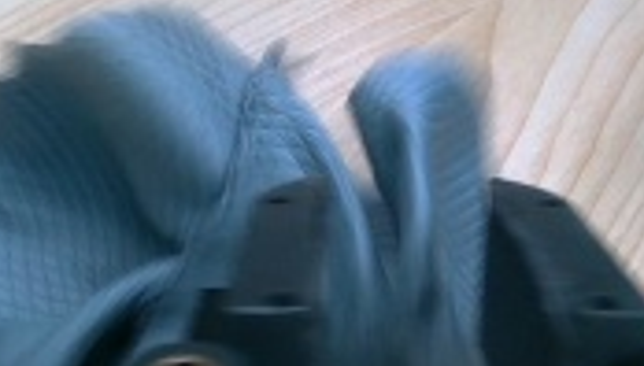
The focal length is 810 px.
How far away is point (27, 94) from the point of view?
0.163 metres

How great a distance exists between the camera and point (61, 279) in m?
0.148

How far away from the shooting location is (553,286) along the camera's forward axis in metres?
0.079

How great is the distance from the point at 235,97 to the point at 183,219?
35mm

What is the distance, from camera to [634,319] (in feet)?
0.241

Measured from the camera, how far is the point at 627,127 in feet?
0.717

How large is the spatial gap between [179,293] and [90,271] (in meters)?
0.019

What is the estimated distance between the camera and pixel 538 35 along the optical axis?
23.5cm

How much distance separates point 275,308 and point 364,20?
0.157 m

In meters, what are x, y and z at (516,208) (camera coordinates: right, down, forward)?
(0.023, 0.003, 0.097)

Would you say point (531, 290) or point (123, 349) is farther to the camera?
point (123, 349)

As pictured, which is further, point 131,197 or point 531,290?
point 131,197

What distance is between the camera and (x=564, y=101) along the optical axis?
0.719 feet

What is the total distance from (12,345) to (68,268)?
2.3 centimetres

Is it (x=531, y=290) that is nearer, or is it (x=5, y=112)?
(x=531, y=290)

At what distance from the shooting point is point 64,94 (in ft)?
0.528

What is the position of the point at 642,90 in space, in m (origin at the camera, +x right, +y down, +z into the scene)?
(0.092, -0.026, 0.230)

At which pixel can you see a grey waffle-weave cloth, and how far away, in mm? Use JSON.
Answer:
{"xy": [1, 245], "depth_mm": 149}
